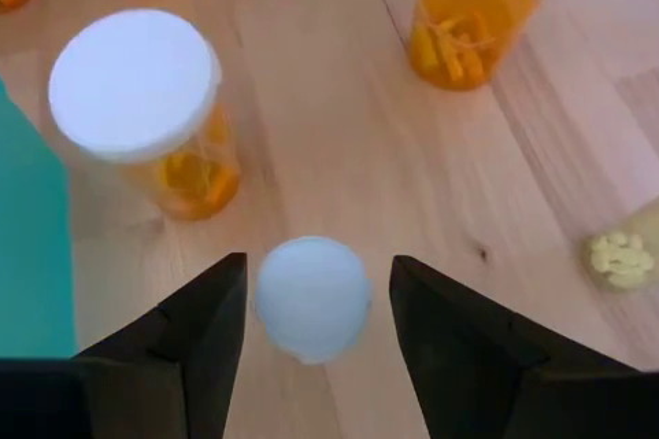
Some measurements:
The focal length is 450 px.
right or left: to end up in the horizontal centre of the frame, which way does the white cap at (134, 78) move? right
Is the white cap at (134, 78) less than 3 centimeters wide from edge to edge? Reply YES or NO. NO
